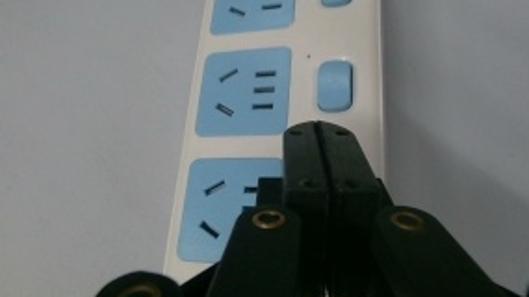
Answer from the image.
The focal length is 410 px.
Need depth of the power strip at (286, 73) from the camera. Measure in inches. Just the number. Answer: 5.6
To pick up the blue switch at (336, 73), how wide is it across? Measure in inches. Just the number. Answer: 0.4
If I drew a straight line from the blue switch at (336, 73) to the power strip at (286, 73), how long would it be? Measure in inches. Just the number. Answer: 0.7
